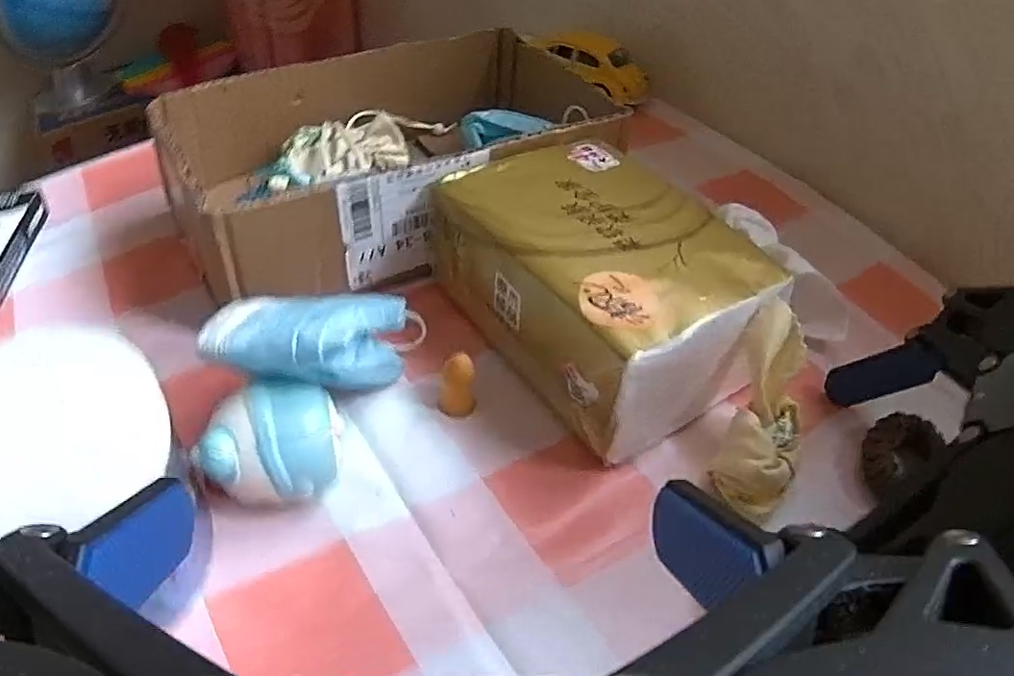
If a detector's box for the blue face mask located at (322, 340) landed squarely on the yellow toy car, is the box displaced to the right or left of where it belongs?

right

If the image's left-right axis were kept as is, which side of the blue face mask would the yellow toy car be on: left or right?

right

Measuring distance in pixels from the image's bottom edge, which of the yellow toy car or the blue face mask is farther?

the yellow toy car

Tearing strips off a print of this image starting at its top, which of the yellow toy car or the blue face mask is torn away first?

the yellow toy car

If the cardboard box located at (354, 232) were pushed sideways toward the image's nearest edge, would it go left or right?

left

